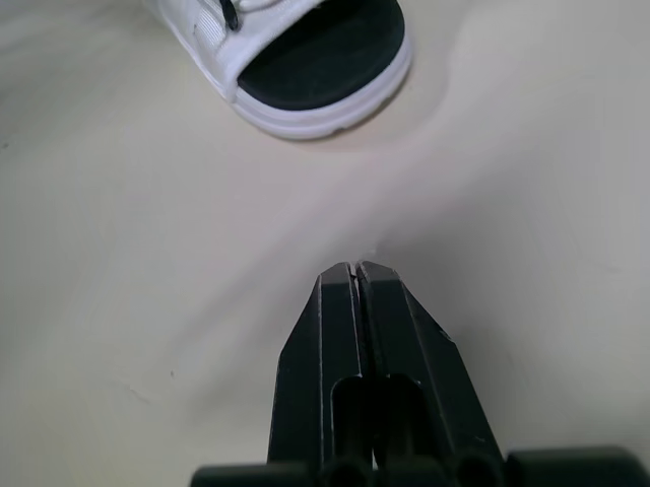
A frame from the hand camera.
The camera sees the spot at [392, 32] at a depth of 16.9 cm.
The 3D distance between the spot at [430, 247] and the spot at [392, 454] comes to 8.0 cm.
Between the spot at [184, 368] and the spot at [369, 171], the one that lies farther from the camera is the spot at [369, 171].
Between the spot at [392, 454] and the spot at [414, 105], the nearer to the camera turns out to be the spot at [392, 454].
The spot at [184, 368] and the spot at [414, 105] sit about 13.3 cm from each other.
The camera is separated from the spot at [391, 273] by 8.9 cm.
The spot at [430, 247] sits 13.0 cm from the camera.
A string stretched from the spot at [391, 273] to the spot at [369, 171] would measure 7.2 cm.
